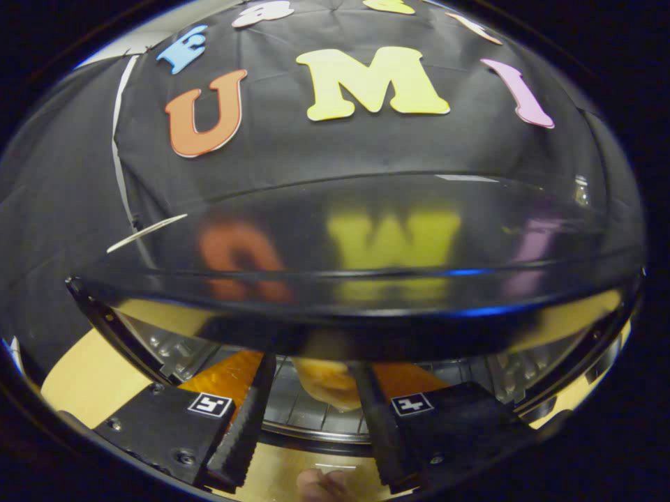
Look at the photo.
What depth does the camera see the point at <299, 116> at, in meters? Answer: about 0.463 m
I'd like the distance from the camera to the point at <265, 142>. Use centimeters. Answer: about 49.6 cm
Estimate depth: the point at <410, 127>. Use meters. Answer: about 0.436 m
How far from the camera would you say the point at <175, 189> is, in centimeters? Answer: about 56.6 cm
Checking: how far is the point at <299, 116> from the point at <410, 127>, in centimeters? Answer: about 27.2 cm
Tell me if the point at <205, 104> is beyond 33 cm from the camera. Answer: yes
